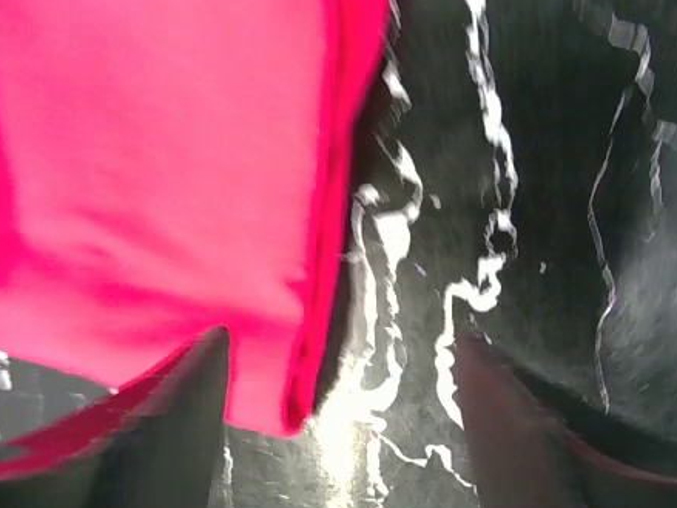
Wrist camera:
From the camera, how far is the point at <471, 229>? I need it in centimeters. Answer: 24.6 cm.
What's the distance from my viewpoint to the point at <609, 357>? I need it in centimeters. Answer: 23.3 cm.
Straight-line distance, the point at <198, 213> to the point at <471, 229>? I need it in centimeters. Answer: 11.4 cm.
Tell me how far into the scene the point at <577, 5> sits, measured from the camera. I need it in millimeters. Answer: 225 mm.
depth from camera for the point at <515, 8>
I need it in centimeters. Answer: 23.2 cm.
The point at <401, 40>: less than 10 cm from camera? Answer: No.
